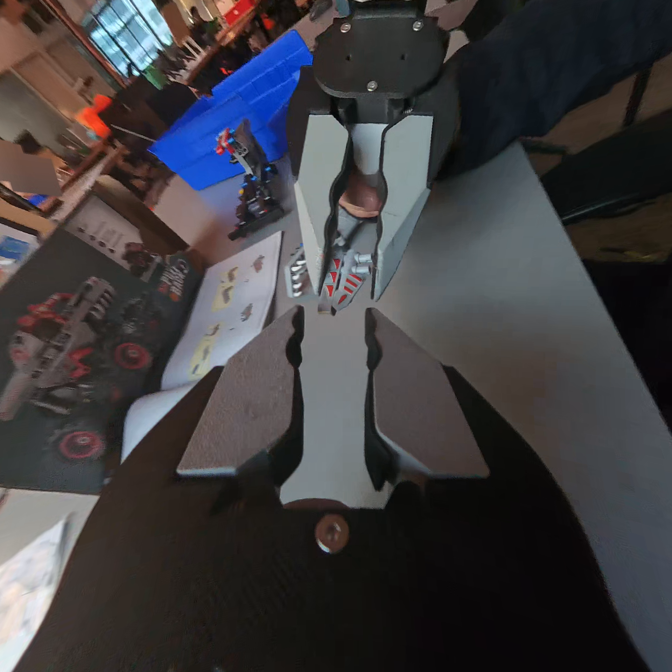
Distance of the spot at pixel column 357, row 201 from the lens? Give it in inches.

8.2 inches

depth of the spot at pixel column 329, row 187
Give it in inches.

6.0 inches

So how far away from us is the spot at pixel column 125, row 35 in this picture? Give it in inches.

173.5 inches

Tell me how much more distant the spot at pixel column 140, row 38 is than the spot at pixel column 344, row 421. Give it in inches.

168.0 inches

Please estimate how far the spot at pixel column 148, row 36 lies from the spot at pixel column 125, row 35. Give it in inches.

13.0 inches

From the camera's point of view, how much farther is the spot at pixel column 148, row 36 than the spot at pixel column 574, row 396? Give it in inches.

169.8 inches

